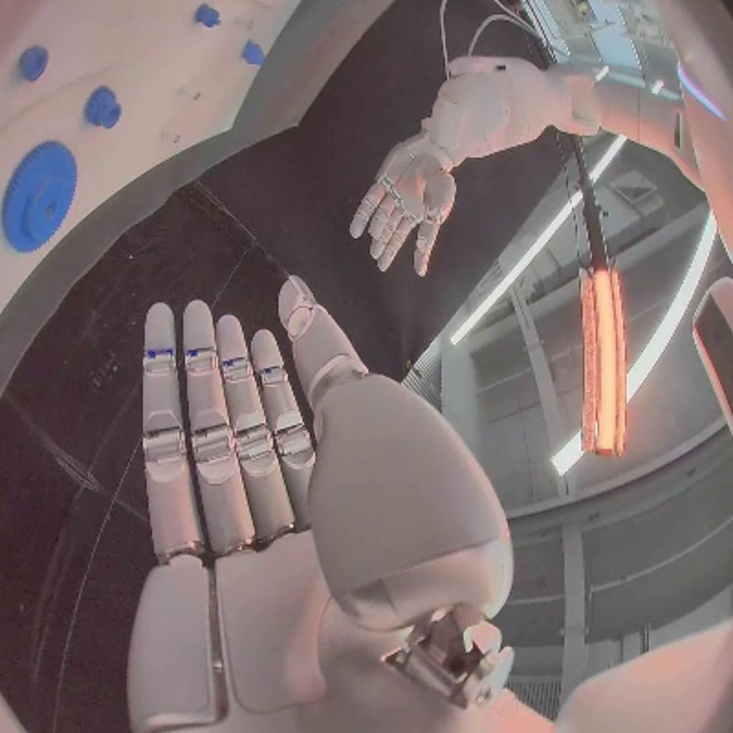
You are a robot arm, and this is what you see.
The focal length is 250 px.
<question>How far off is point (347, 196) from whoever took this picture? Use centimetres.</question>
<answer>Maybe 88cm.</answer>
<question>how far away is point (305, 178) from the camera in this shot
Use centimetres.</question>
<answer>Somewhere near 79cm.</answer>
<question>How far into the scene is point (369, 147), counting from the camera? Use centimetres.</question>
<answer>It's 80cm away.</answer>
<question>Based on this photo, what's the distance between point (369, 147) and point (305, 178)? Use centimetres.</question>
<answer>~26cm</answer>
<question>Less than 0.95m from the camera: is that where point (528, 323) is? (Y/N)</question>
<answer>N.</answer>
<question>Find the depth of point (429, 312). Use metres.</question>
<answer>It's about 1.31m away.</answer>
